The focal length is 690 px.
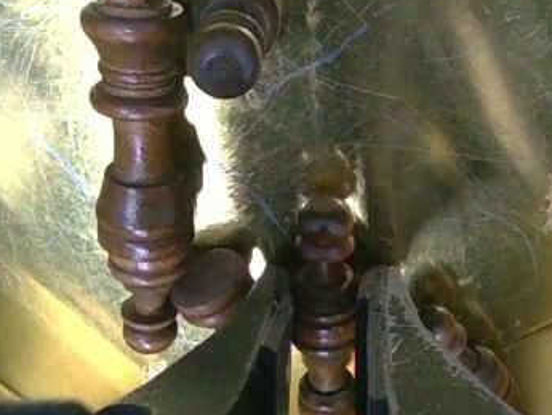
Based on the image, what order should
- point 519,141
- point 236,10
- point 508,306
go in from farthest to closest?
point 508,306, point 519,141, point 236,10

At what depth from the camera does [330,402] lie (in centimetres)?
13.5

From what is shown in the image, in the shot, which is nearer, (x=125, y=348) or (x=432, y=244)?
(x=432, y=244)

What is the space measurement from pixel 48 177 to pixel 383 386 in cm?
8.7

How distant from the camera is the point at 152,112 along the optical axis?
0.119 meters

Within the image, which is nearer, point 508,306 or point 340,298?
point 340,298

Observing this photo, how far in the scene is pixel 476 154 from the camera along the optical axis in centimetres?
13.5

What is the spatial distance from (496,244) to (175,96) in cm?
7.5

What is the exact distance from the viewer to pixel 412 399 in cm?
8.2

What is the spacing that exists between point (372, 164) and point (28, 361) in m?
0.095

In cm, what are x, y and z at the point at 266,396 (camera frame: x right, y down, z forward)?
(-0.1, 2.4, 8.9)

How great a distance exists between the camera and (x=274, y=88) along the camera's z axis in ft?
0.428

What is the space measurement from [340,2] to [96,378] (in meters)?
0.110

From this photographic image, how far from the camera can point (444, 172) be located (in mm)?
138

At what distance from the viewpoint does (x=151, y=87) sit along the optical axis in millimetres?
118

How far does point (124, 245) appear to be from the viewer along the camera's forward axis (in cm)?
13.2

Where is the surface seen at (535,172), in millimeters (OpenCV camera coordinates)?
(54, -7, 137)

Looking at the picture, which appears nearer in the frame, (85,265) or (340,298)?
(340,298)

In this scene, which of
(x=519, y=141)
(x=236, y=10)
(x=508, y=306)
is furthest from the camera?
(x=508, y=306)

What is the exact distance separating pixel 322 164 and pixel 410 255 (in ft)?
0.099

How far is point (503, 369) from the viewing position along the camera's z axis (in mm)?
156

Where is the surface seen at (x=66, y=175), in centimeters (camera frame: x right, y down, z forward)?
(-4.1, -0.7, 14.4)
